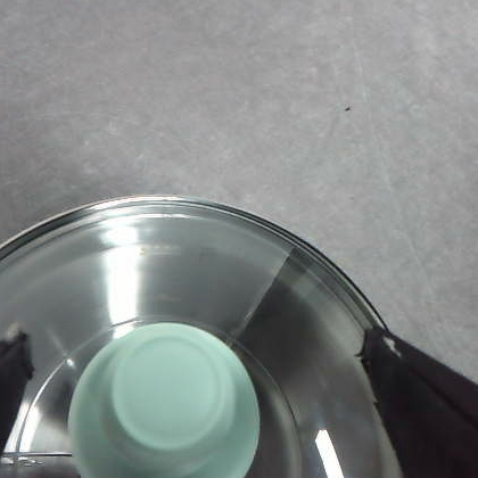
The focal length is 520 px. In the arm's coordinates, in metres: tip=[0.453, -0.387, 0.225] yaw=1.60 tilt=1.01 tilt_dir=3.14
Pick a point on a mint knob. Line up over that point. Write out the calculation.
Mint knob: at (164, 402)
Where the gripper would land: (202, 347)
Gap right in the image ≈ -0.008 m
Gap up in the image ≈ -0.013 m
Image right, in the arm's axes = (cos(yaw), sin(yaw)) = (cos(1.60), sin(1.60)) = (-0.029, 1.000)
Image up, in the arm's axes = (-sin(yaw), cos(yaw)) = (-1.000, -0.029)
Move = gap right · image right + gap up · image up = -0.008 · (-0.029, 1.000) + (-0.013) · (-1.000, -0.029) = (0.013, -0.008) m
Target = tip + move = (0.453, -0.387) + (0.013, -0.008) = (0.466, -0.395) m
Distance to move = √(0.013² + (-0.008)²) = 0.015 m
Lined up already (within 0.02 m)? 0.015 < 0.02, so yes
